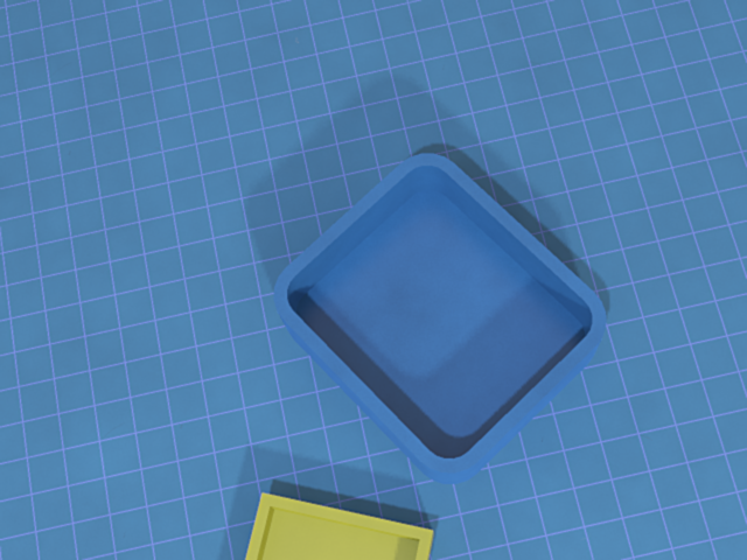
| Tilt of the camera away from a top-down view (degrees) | 18 |
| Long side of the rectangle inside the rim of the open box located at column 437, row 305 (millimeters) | 126 |
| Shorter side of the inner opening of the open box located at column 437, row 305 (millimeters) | 109 |
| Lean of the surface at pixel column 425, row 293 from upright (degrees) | 90 |
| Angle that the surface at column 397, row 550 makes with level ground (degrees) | 0 |
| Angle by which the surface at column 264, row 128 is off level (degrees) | 0 |
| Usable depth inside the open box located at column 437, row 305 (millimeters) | 35 |
